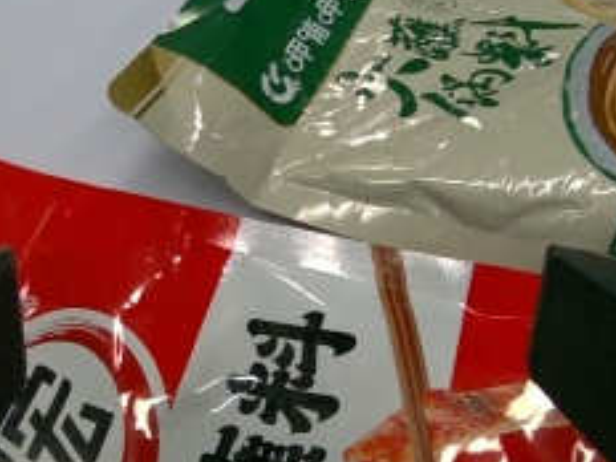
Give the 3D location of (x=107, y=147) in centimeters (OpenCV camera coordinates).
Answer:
(-6.5, -2.7, 17.8)

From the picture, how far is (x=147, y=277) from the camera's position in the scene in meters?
0.15

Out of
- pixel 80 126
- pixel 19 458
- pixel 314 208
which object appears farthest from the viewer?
pixel 80 126

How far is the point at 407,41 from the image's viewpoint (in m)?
0.18

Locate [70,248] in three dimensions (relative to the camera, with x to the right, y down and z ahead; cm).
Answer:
(-6.6, 0.5, 15.1)

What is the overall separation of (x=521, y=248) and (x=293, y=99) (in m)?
0.08

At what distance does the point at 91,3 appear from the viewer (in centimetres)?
21.5

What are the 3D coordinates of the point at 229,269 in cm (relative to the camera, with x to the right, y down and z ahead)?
(-2.0, 1.0, 14.6)

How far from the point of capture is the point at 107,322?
141 mm

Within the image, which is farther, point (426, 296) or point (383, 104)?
point (383, 104)

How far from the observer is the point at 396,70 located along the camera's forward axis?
6.95 inches

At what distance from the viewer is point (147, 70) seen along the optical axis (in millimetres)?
157

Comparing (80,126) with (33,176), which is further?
(80,126)

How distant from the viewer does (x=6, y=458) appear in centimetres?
12.5

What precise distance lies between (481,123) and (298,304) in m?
0.07

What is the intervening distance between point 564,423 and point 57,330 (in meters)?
0.12

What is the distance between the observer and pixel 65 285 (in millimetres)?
146

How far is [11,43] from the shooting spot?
20.8cm

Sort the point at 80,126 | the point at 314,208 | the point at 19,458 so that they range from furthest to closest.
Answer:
1. the point at 80,126
2. the point at 314,208
3. the point at 19,458

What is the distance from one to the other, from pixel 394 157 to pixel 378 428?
70mm

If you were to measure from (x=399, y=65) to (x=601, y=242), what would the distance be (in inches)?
2.96

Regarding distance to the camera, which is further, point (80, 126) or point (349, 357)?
point (80, 126)
